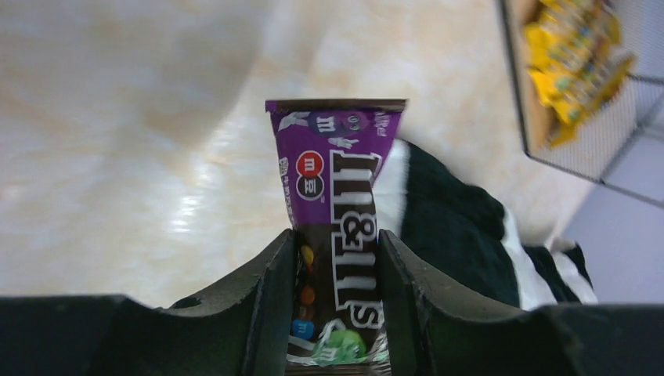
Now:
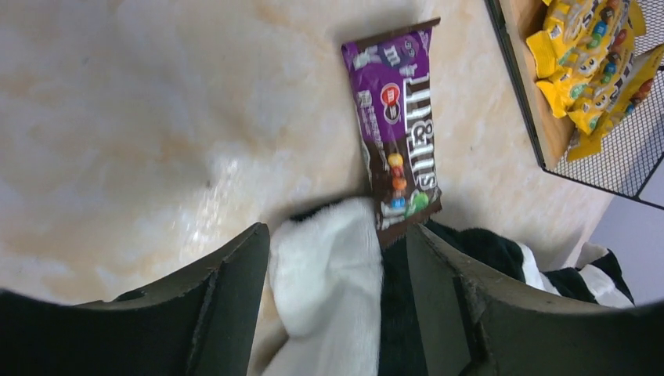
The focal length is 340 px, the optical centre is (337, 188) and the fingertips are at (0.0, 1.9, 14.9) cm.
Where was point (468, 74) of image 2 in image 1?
[476, 54]
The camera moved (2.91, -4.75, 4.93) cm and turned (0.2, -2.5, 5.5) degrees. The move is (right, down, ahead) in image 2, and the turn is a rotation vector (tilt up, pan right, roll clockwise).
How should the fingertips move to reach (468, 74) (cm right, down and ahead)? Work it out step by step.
In image 1: (476, 54)
Lens distortion: small
With the camera's turn undone = (476, 54) rotated by (-0.2, 2.5, -5.5) degrees = (480, 39)
Disparity in y = 39 - 74 = -35 px
Pixels from centre = 39 - 188 = -149 px
Depth = (focal length * move down - pixels from centre * move ahead) / disparity = (340 * (-4.75) - (-149) * 4.93) / (-35) = (-1615 - (-734.57)) / (-35) = -880.43 / (-35) = 25.2 cm
Right of the camera ~ 9.9 cm
Down from the camera ~ -8.5 cm
Offset = (right, down, depth) - fingertips = (9.9, -8.5, 25.2) - (0.0, 1.9, 14.9) = (9.9, -10.4, 10.3) cm
Between the fingers? no
